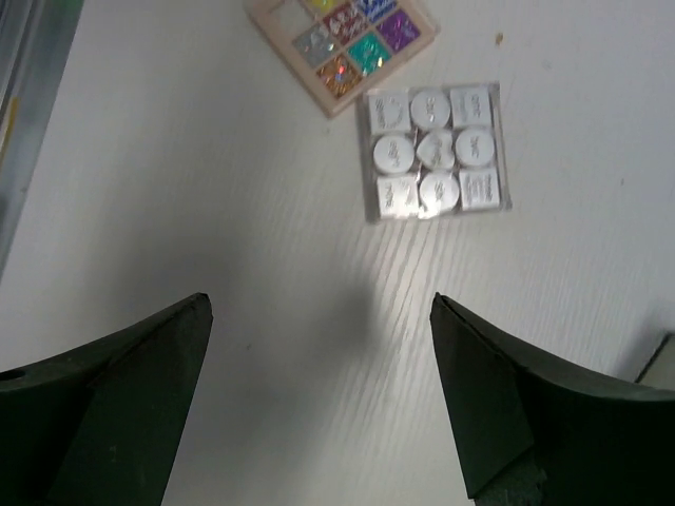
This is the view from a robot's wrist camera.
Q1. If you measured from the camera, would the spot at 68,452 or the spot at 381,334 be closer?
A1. the spot at 68,452

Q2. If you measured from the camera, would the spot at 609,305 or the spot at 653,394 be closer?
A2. the spot at 653,394

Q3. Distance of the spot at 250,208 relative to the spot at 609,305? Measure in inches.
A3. 7.7 inches

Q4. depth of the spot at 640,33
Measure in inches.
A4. 8.6 inches

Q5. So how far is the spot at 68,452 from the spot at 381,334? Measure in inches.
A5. 6.1 inches

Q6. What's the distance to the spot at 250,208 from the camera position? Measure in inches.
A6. 8.2 inches

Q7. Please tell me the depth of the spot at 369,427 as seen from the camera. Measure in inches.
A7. 8.3 inches

